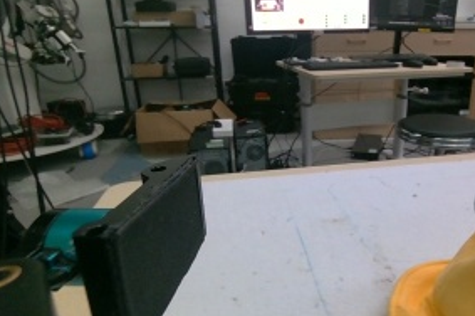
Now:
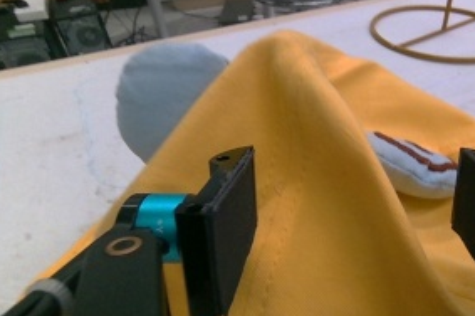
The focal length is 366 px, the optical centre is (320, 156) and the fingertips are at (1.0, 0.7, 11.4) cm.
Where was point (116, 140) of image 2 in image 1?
[373, 228]
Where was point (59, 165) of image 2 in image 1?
[340, 238]
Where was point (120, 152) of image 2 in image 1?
[380, 236]
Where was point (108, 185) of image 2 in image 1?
[380, 256]
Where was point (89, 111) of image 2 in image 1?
[345, 205]
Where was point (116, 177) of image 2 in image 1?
[384, 252]
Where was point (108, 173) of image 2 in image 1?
[377, 249]
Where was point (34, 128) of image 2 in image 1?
[312, 211]
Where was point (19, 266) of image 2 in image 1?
[344, 296]
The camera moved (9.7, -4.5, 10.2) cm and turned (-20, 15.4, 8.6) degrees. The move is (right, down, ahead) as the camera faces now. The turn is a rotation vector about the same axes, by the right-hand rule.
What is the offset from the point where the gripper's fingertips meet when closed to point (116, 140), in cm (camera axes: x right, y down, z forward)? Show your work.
Match in image 1: (373, 228)
Lens distortion: small
Without the rotation = (373, 228) rotated by (20, -15.4, -8.6) degrees = (274, 97)
Disparity in x = 274 - 116 = 158 px
Pixels from centre = 274 - 320 = -46 px
Depth = (focal length * move right - pixels from centre * move ahead) / disparity = (366 * 9.7 - (-46) * 10.2) / 158 = (3550.2 - (-469.2)) / 158 = 4019.4 / 158 = 25.4 cm
Right of the camera = (x - centre x) * depth / focal length = (116 - 320) * 25.4 / 366 = -14.2 cm
Down from the camera = (y - centre y) * depth / focal length = (140 - 156) * 25.4 / 366 = -1.1 cm
From the fingertips = (right, down, depth) - fingertips = (-14.2, -1.1, 25.4) - (1.0, 0.7, 11.4) = (-15.2, -1.8, 14.0) cm
Between the fingers? no
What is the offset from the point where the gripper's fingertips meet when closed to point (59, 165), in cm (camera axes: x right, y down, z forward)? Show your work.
Match in image 1: (340, 238)
Lens distortion: small
Without the rotation = (340, 238) rotated by (20, -15.4, -8.6) degrees = (243, 112)
Disparity in x = 243 - 59 = 184 px
Pixels from centre = 243 - 320 = -77 px
Depth = (focal length * move right - pixels from centre * move ahead) / disparity = (366 * 9.7 - (-77) * 10.2) / 184 = (3550.2 - (-785.4)) / 184 = 4335.6 / 184 = 23.6 cm
Right of the camera ≈ -17.1 cm
Down from the camera ≈ 0.6 cm
From the fingertips = (right, down, depth) - fingertips = (-17.1, 0.6, 23.6) - (1.0, 0.7, 11.4) = (-18.1, -0.1, 12.2) cm
Between the fingers? no
